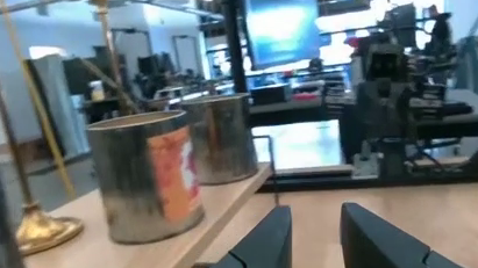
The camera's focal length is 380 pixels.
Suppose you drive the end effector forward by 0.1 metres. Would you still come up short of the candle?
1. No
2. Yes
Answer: 2
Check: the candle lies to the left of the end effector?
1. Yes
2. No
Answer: 1
